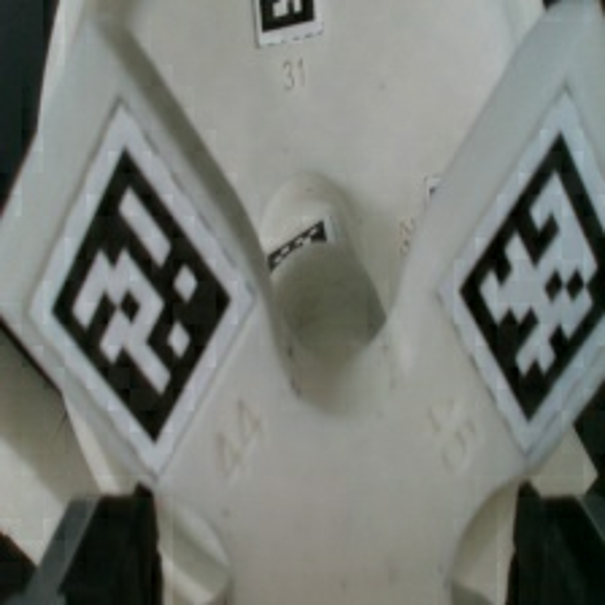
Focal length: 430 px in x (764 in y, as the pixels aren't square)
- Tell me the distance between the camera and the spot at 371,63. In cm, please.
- 16.7 cm
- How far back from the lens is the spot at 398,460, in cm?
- 7.5 cm
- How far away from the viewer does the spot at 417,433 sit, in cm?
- 7.4 cm
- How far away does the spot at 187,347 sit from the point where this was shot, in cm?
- 6.1 cm
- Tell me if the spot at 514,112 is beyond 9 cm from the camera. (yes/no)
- no
